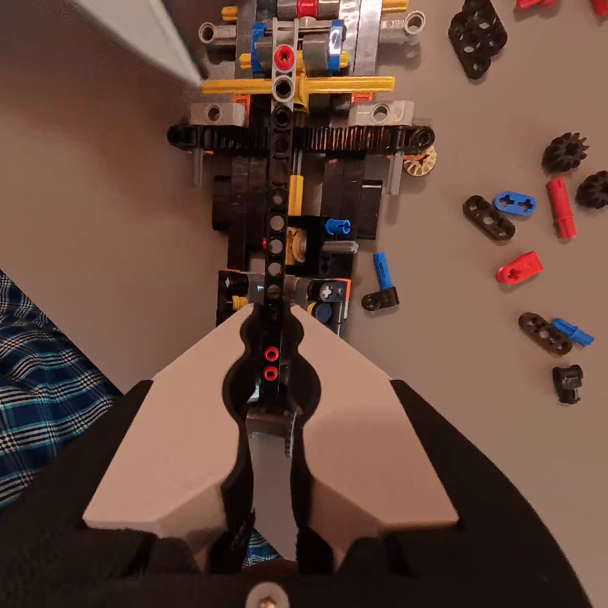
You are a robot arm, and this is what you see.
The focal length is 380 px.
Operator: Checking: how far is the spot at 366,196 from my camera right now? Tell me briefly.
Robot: Around 162 millimetres.
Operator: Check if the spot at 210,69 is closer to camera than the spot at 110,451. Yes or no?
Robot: No.
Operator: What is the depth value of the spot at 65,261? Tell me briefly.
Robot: Roughly 188 millimetres.
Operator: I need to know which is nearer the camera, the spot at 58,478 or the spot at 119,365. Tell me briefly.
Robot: The spot at 58,478, I think.
